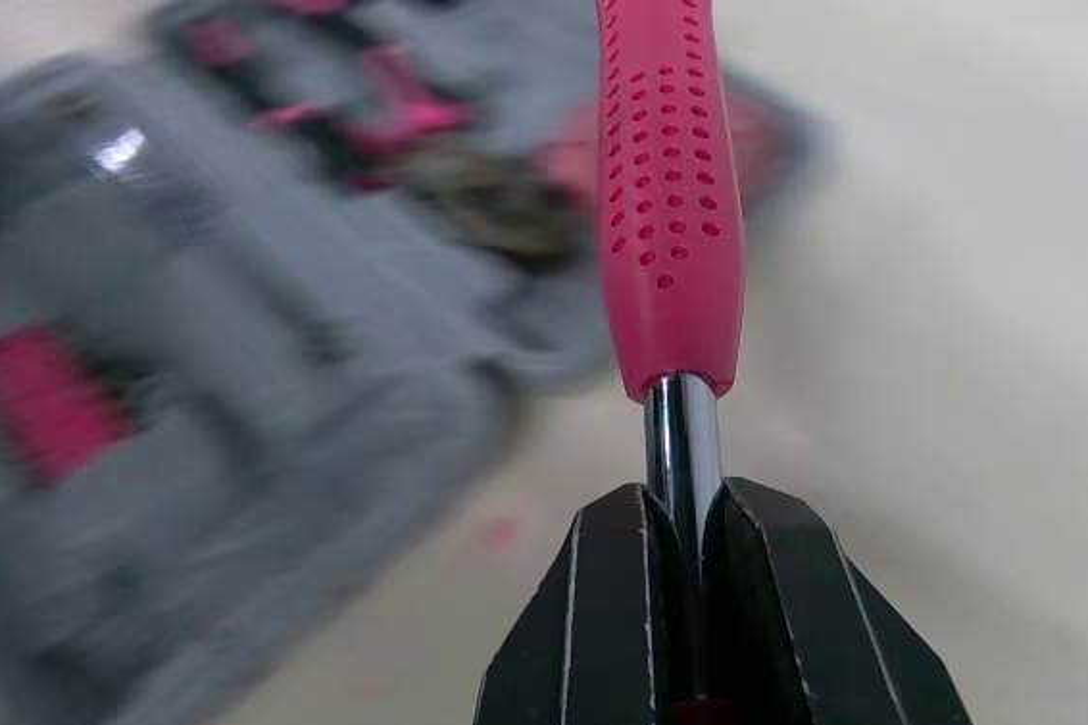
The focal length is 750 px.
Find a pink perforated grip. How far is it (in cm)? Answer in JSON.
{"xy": [671, 212], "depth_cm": 11.2}
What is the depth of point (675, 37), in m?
0.129
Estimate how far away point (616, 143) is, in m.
0.121
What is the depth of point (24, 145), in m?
0.218
